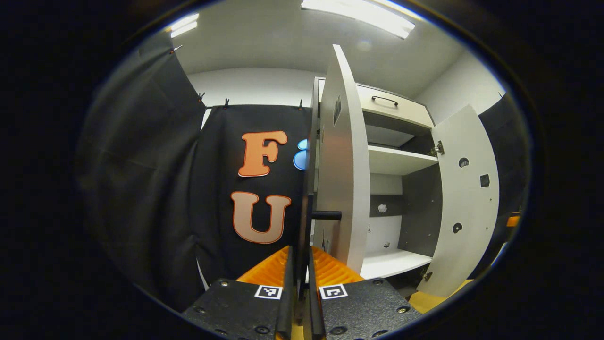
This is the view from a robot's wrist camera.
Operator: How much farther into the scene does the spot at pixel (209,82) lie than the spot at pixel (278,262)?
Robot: roughly 1648 mm
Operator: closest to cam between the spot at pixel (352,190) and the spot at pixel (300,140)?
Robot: the spot at pixel (352,190)
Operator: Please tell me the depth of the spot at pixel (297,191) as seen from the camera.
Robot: roughly 783 mm
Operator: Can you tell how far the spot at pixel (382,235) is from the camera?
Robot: roughly 619 mm
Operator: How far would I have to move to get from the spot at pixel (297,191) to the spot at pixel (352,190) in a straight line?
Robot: roughly 681 mm
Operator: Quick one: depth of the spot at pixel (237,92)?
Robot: roughly 1720 mm
